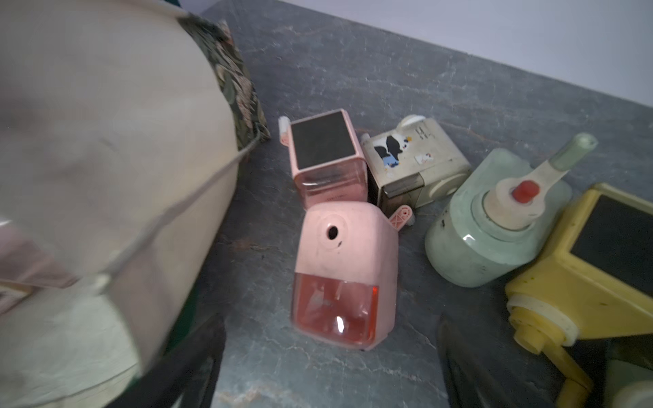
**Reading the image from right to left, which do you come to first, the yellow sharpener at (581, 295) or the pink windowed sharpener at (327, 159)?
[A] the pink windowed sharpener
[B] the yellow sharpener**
B

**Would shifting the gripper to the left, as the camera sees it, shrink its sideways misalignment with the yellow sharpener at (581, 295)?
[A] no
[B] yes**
A

